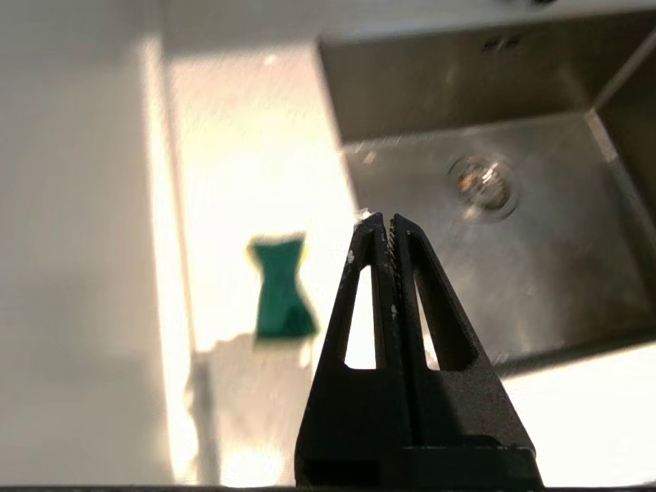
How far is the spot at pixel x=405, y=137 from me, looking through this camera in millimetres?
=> about 708 mm
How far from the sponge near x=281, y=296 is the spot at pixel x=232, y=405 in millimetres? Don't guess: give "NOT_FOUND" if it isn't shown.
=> about 93 mm
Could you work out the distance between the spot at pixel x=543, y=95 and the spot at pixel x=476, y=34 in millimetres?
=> about 183 mm
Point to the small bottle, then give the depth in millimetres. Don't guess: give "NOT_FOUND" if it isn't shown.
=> NOT_FOUND
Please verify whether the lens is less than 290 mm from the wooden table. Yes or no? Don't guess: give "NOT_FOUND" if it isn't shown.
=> NOT_FOUND
